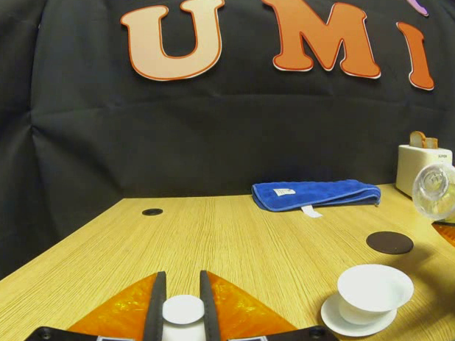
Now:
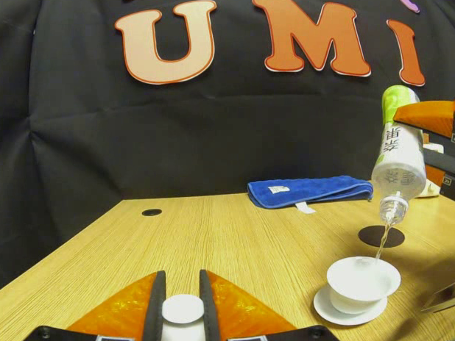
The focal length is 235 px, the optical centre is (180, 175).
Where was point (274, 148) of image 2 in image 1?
[280, 148]
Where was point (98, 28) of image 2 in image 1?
[103, 23]
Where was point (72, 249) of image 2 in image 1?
[68, 247]
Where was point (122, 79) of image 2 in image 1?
[126, 75]
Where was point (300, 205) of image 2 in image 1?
[306, 209]
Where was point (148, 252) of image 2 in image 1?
[147, 252]
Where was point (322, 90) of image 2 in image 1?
[331, 91]
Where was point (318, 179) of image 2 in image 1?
[324, 183]
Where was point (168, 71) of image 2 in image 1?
[173, 67]
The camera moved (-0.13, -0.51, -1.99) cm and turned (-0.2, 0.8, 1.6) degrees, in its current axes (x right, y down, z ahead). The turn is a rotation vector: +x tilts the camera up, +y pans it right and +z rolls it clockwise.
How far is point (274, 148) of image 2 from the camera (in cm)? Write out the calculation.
Match in image 1: (280, 148)
Lens distortion: too large to triangulate
Estimated depth ≈ 66.9 cm
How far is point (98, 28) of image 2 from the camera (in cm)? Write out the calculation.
Match in image 1: (103, 23)
Lens distortion: too large to triangulate
Estimated depth ≈ 60.1 cm
